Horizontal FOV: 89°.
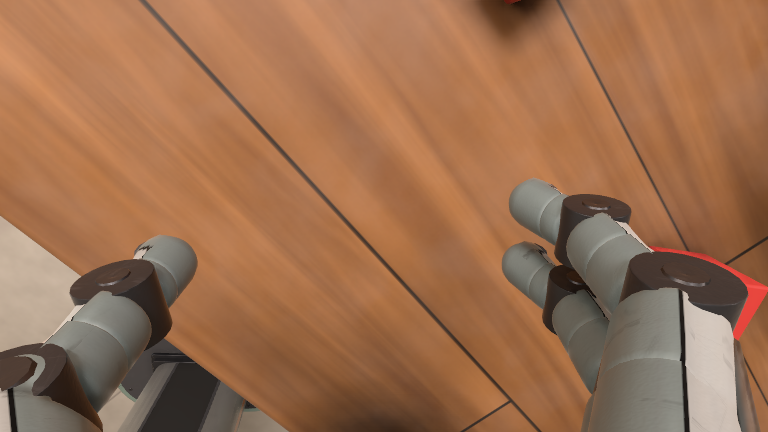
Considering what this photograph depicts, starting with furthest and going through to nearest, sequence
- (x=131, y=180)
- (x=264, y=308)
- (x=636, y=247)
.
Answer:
(x=264, y=308) → (x=131, y=180) → (x=636, y=247)

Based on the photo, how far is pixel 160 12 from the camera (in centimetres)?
20.7

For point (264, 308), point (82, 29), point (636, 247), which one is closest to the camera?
point (636, 247)

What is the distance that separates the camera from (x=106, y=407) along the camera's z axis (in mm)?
1241

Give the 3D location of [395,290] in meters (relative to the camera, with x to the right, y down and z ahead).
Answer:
(0.008, 0.054, 0.283)

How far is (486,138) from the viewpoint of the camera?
249 millimetres

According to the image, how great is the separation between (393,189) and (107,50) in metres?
0.178

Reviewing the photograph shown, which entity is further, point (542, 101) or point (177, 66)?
point (542, 101)

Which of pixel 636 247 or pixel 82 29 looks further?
pixel 82 29

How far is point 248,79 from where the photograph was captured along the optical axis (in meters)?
0.223

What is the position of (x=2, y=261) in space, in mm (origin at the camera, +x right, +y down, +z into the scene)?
(-1017, 121, 1038)

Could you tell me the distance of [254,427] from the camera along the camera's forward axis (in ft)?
4.357

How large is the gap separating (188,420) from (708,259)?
2.798 ft

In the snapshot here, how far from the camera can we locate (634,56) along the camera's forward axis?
23.9 centimetres

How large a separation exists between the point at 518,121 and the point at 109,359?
236 millimetres

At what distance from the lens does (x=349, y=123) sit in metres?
0.237

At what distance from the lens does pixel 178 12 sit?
20.8 centimetres

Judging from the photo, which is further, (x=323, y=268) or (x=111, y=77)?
(x=323, y=268)

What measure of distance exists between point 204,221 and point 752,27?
1.188 ft

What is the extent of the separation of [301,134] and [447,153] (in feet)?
0.303

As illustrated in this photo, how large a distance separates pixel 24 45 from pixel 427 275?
270 millimetres

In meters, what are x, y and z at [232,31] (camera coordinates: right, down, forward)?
(-0.083, -0.101, 0.214)

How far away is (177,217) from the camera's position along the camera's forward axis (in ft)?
0.816
